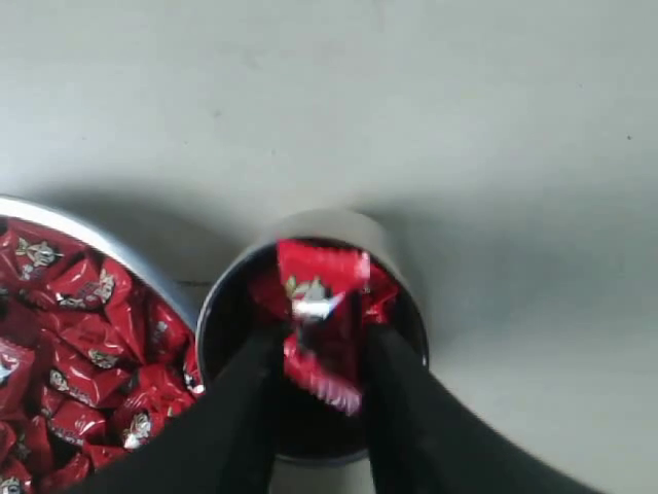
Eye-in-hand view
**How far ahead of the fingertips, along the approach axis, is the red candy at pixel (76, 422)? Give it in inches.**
3.0 inches

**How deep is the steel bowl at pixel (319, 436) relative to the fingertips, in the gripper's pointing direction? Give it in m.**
0.020 metres

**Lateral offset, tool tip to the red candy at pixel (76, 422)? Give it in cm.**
left 10.7 centimetres

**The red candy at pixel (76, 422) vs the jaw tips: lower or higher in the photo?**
lower

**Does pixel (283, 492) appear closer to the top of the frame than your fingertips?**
no

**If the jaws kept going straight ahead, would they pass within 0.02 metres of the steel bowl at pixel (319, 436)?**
no

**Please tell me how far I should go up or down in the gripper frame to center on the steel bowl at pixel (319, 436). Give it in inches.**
down 1.6 inches

